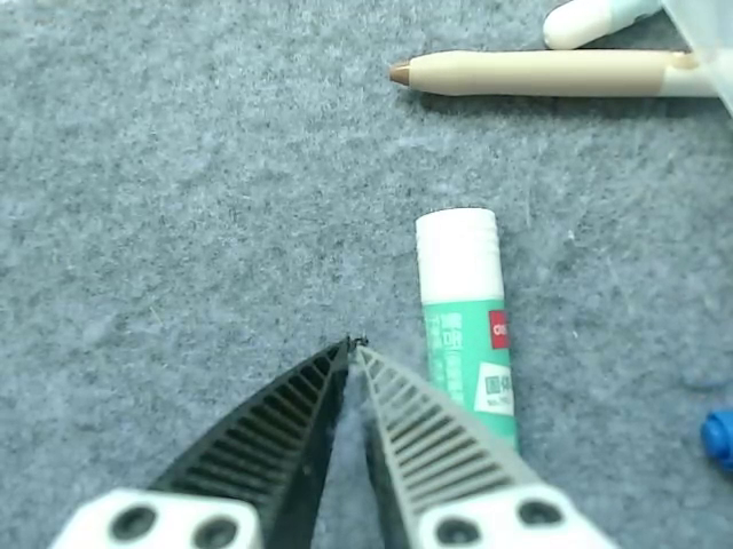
In the comparison between the green-and-white glue stick located at <465, 333> and pixel <160, 182>, the closer to the camera is the green-and-white glue stick located at <465, 333>.
The distance of the green-and-white glue stick located at <465, 333> from the beige pen located at <538, 71> is about 69 mm.
Depth comparison of pixel <186, 528> and the beige pen located at <538, 71>: the farther is the beige pen located at <538, 71>.
